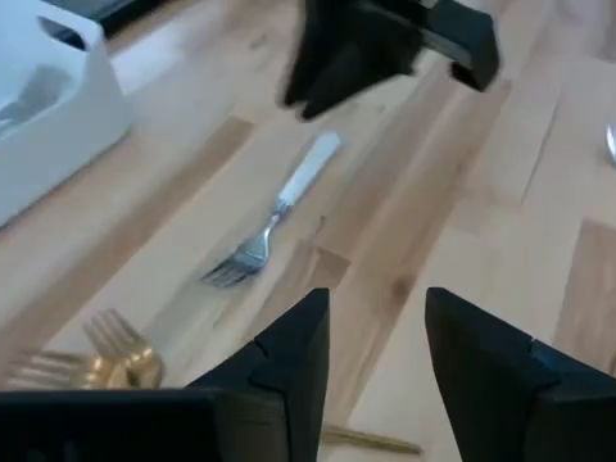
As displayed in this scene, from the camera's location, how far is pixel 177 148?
35.3 centimetres

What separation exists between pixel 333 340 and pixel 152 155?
8.46 inches

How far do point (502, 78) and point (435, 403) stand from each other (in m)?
0.321

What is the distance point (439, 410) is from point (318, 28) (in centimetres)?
23.8

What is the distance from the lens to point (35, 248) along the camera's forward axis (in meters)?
0.299

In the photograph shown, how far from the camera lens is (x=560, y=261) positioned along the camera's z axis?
10.65 inches

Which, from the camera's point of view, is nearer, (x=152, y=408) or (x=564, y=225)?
(x=152, y=408)

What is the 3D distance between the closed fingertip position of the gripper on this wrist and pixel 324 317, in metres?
0.026

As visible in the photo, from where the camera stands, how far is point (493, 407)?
0.067m

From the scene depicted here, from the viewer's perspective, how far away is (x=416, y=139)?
13.69 inches

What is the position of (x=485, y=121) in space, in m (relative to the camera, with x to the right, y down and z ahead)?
(0.158, -0.097, 0.357)

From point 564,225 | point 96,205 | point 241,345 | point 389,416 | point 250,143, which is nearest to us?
point 389,416

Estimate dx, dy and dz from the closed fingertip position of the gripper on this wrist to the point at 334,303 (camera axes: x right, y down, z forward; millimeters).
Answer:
(-2, 26, 154)

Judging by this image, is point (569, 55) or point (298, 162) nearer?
point (298, 162)

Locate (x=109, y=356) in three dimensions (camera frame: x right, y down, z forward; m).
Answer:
(-0.115, 0.073, 0.249)

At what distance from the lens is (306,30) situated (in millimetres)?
268

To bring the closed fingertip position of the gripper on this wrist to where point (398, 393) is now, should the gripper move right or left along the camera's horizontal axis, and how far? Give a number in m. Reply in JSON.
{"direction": "right", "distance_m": 0.032}

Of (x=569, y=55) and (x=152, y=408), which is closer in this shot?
(x=152, y=408)

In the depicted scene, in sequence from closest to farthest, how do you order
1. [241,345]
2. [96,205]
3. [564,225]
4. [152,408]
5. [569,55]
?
[152,408], [241,345], [564,225], [96,205], [569,55]

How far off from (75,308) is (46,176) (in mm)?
111

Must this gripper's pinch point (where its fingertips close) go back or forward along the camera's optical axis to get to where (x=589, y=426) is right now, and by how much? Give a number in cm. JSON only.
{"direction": "back", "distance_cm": 6.4}

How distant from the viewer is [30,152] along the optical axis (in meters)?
0.298

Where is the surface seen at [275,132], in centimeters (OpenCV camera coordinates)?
(-2.7, -8.4, 35.9)

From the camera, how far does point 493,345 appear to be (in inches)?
2.76

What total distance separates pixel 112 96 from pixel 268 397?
0.338 meters

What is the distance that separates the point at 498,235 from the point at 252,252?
0.569ft

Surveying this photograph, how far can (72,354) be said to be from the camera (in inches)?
9.91
